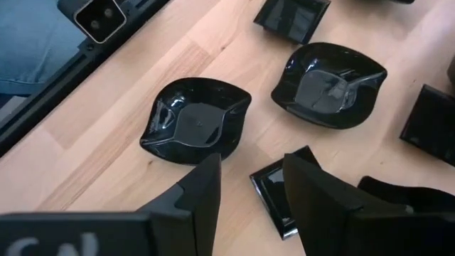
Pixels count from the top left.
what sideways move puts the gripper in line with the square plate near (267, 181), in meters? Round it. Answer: right: 0.03 meters
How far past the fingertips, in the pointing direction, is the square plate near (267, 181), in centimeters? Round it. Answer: approximately 9 centimeters
